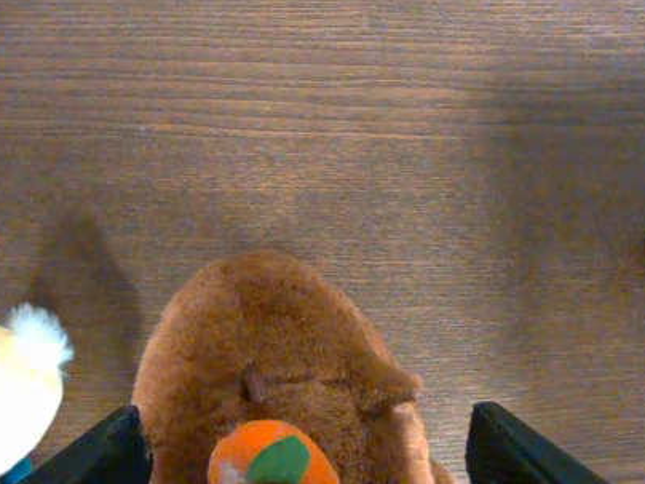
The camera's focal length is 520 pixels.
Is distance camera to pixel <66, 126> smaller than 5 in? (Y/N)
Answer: N.
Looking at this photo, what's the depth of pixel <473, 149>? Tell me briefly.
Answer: The camera sees pixel <473, 149> at a depth of 8.7 in.
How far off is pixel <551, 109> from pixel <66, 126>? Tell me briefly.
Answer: Taking depth into account, pixel <66, 126> and pixel <551, 109> are 8.3 in apart.
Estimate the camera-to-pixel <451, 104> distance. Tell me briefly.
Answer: The z-distance from the camera to pixel <451, 104> is 8.9 in.
